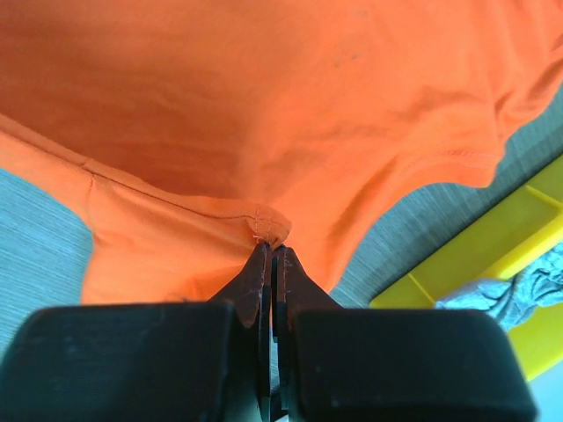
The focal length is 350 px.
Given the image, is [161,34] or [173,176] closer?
[161,34]

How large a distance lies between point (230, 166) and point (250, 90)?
47 mm

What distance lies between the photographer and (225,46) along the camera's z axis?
0.18m

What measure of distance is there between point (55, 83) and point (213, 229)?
0.11 meters

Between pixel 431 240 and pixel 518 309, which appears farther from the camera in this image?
pixel 518 309

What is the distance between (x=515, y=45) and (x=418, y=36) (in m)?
0.07

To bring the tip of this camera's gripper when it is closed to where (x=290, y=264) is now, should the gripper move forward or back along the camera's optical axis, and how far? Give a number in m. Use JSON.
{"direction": "back", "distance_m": 0.035}

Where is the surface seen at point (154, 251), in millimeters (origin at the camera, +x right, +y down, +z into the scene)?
(-60, 19, 161)

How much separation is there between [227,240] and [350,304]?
208mm

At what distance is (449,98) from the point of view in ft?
0.73

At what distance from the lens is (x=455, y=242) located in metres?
0.31

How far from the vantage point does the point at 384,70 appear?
20.7 centimetres

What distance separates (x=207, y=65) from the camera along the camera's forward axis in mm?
179

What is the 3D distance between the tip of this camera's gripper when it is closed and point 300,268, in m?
0.04

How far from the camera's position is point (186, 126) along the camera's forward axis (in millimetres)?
192

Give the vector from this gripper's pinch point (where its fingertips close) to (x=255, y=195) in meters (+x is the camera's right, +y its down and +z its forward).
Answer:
(-0.015, -0.028, 0.080)

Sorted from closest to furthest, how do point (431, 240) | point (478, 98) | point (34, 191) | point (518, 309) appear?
1. point (34, 191)
2. point (478, 98)
3. point (431, 240)
4. point (518, 309)

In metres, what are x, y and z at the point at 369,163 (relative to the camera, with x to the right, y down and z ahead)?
(0.059, -0.032, 0.233)

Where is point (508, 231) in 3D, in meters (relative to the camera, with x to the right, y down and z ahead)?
(0.187, 0.017, 0.282)

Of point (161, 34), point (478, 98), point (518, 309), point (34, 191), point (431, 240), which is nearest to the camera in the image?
point (161, 34)

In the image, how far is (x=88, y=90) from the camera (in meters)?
0.17

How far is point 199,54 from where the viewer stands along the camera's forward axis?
0.17m

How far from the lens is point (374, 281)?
1.038ft

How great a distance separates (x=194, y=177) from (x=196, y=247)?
0.07 meters

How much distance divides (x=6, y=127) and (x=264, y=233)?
0.364ft

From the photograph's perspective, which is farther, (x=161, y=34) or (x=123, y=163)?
(x=123, y=163)

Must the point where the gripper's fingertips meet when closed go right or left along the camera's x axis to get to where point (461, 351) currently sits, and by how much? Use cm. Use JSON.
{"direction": "right", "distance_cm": 1.9}
